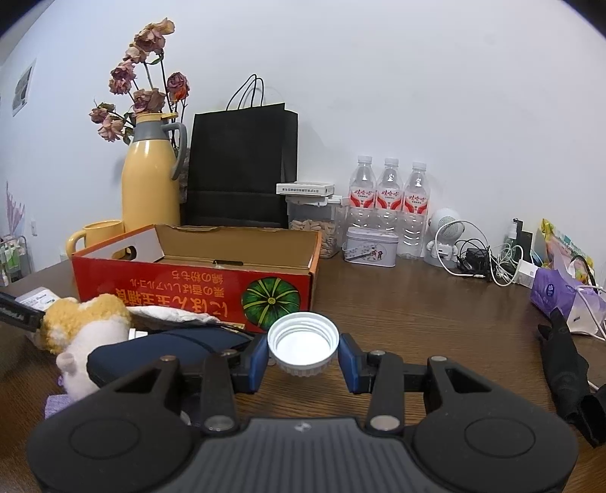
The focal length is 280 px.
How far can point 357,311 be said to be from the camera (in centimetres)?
35.0

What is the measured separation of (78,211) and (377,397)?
52.11 inches

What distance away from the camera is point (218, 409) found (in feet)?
0.203

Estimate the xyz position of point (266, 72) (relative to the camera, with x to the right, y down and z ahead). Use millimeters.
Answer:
(-95, -523, 593)

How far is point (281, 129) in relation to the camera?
525 millimetres

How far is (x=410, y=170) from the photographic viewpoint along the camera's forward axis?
59.3cm

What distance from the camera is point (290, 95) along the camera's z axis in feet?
1.979

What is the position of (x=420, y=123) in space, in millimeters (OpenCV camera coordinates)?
(276, -351, 553)

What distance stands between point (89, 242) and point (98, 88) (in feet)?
2.685

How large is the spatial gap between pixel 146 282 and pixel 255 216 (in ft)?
1.165

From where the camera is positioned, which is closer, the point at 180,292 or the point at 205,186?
the point at 180,292

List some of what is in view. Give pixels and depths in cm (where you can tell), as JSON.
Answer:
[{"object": "black paper bag", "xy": [242, 171], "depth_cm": 58.2}, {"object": "tin", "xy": [371, 247], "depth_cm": 53.7}, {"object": "open red cardboard box", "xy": [171, 288], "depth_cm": 27.7}, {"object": "plush toy", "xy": [83, 322], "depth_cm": 17.8}, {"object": "white screw cap", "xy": [303, 343], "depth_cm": 14.1}, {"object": "dark blue pouch", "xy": [163, 349]}]

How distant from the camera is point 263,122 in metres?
0.534

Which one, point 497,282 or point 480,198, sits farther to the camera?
point 480,198

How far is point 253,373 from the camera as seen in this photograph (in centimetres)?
9.6

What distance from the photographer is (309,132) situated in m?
0.625

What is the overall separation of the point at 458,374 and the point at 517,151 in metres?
0.724

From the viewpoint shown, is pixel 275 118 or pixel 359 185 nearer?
pixel 275 118
